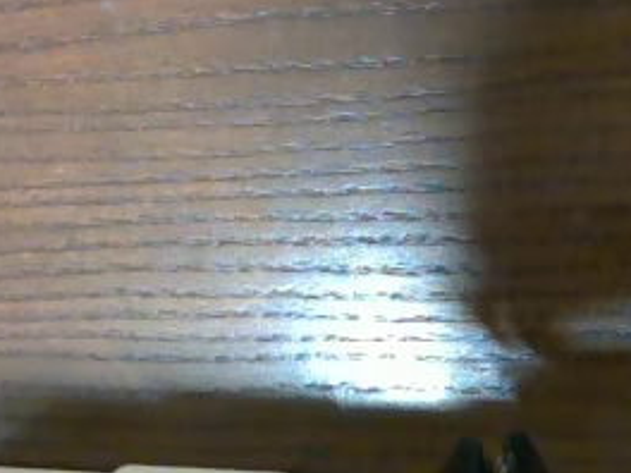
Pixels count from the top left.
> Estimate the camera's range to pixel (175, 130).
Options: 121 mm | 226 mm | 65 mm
121 mm
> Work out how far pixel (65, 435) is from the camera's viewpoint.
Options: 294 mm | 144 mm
144 mm
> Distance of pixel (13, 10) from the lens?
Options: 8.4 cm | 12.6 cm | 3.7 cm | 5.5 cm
12.6 cm
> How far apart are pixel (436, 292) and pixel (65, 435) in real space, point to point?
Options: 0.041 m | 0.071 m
0.071 m
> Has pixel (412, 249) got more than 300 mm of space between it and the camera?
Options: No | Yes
No
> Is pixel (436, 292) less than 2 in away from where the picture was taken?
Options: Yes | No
No
